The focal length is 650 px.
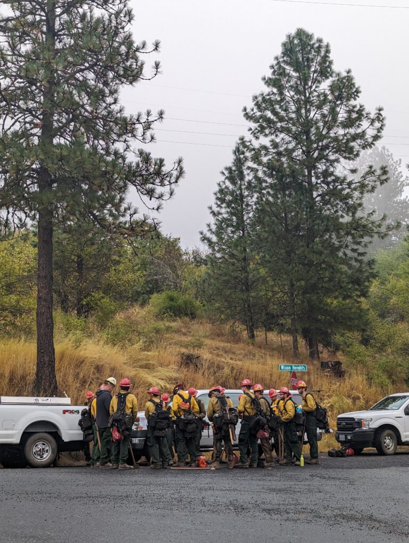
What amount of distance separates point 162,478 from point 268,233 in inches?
695

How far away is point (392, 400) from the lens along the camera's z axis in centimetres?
1867

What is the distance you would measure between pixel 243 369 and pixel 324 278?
6093mm

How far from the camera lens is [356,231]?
27993mm

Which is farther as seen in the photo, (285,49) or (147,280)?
(147,280)

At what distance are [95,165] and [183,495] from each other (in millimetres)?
8814

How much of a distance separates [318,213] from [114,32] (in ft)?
43.5

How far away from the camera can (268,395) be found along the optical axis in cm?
1592

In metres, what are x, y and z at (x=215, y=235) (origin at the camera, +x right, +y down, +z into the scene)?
(0.52, -1.68, 30.19)

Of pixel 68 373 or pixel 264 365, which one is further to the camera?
pixel 264 365

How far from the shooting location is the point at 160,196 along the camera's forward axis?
17.4 metres

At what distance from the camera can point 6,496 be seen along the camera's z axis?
29.7 feet

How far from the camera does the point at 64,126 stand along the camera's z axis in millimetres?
17484

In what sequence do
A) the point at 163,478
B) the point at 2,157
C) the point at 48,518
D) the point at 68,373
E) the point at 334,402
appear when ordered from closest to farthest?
the point at 48,518
the point at 163,478
the point at 2,157
the point at 68,373
the point at 334,402

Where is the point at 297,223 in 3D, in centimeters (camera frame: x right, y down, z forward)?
(401, -208, 2785)

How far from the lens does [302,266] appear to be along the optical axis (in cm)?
2723

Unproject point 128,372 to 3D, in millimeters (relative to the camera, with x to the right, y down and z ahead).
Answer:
(-2404, 3186, 20348)

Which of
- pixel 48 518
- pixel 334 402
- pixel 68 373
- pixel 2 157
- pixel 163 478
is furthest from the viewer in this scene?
pixel 334 402

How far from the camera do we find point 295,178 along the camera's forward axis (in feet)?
93.1

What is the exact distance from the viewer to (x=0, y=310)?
71.0ft

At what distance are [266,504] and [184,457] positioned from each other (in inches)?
199

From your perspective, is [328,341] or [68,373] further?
[328,341]

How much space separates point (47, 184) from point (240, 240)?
1374 centimetres
